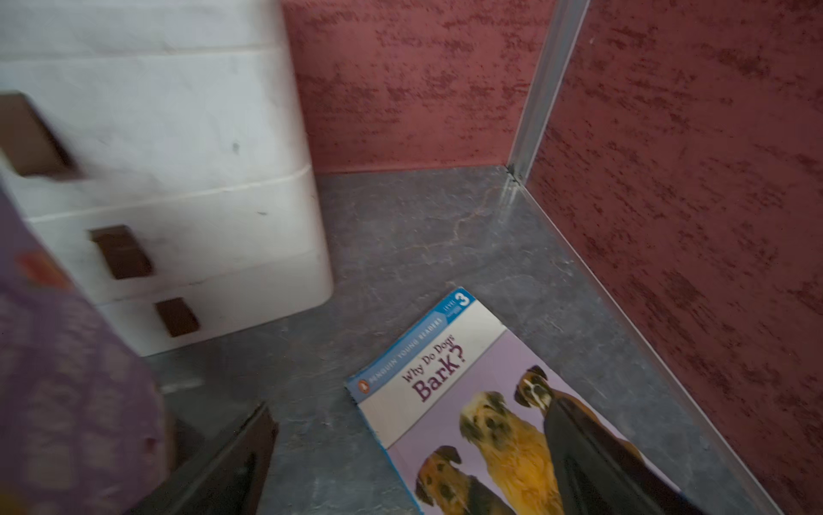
How far would the fingers have to move in a straight line to touch the blue dog-cover book at <455, 394>? No need to be exact. Write numbers in words. Answer: One hundred seventy-seven millimetres
How far would the fingers have to move in a straight line to touch the white foam drawer box at <178, 125>? No need to be exact. Write numbers in words. Answer: One hundred ninety-six millimetres
